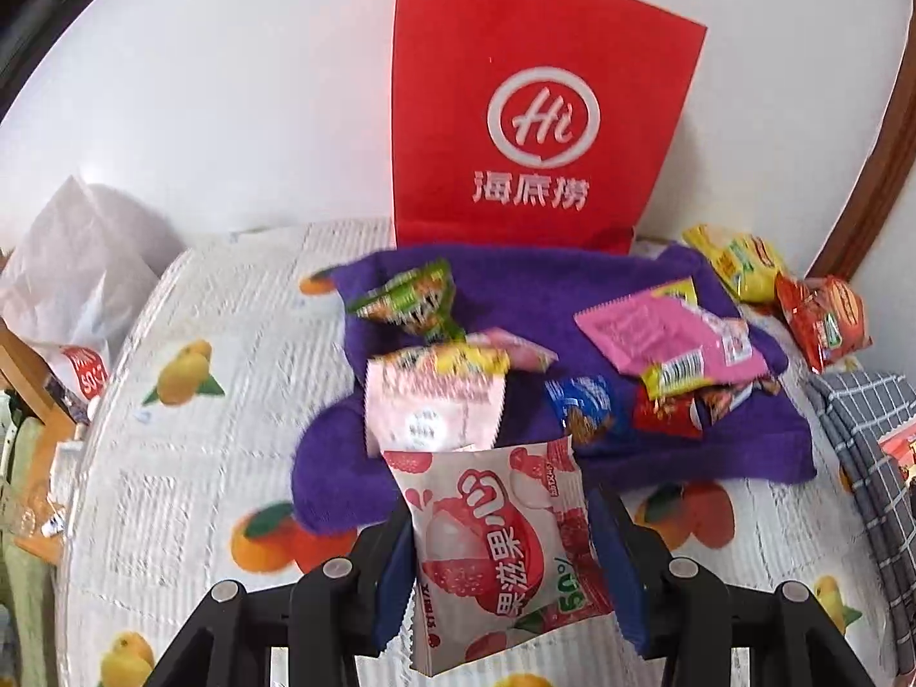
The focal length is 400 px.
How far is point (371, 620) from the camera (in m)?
0.067
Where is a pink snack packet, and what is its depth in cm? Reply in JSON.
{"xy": [528, 355], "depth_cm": 24.0}
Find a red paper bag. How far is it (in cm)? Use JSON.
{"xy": [539, 96], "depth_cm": 22.5}
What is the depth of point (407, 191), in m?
0.285
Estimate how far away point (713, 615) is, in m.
0.061
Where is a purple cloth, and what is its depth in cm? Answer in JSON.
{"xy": [528, 291], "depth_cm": 33.7}
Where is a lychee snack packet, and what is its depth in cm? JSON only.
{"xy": [506, 568], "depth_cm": 10.3}
